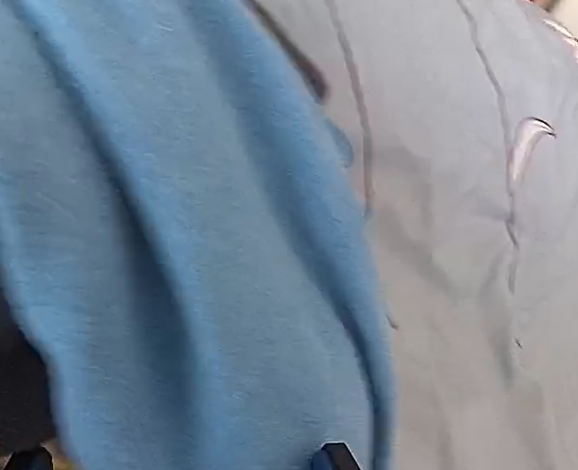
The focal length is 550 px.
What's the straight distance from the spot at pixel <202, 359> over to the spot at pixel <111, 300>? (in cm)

1.8

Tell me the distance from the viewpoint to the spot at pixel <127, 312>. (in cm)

8.1

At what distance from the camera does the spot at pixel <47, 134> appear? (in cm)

7.5

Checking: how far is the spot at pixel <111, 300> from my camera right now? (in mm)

79

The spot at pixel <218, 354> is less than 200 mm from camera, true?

yes

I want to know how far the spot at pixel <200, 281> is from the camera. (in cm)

8.6

